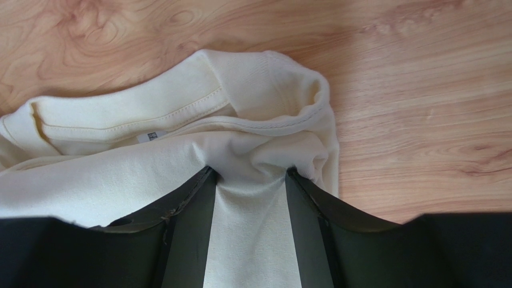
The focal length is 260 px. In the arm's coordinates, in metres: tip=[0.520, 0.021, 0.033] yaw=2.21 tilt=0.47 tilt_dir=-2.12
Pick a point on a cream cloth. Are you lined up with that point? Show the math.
Cream cloth: at (120, 174)
Where the gripper would land: (251, 172)
Gap right in the picture ≈ -0.078 m
Gap up in the picture ≈ -0.003 m
Picture right, in the arm's axes = (cos(yaw), sin(yaw)) = (cos(2.21), sin(2.21)) = (-0.597, 0.803)
Picture up, in the arm's axes = (-sin(yaw), cos(yaw)) = (-0.803, -0.597)
Move = gap right · picture right + gap up · picture up = -0.078 · (-0.597, 0.803) + (-0.003) · (-0.803, -0.597) = (0.049, -0.061) m
New position = tip + move = (0.520, 0.021) + (0.049, -0.061) = (0.569, -0.040) m
Length of the move = √(0.049² + (-0.061)²) = 0.078 m
Lined up (within 0.02 m)? 0.078 ≥ 0.02, so no
